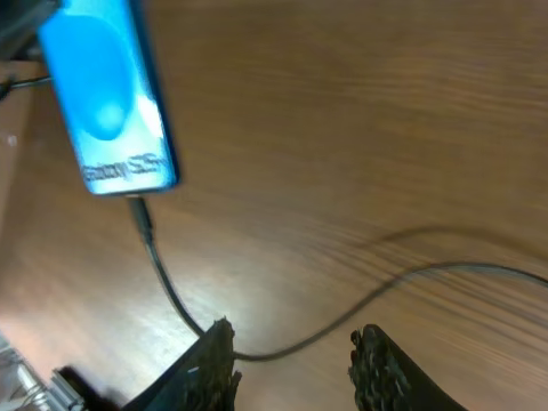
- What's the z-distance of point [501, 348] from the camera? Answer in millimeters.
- 275 millimeters
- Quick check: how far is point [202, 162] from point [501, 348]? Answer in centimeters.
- 38.2 centimeters
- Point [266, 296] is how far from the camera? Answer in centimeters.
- 40.8 centimeters
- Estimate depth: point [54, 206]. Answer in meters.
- 0.705 meters
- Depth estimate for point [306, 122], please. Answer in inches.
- 15.8 inches
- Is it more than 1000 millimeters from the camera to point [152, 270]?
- nope
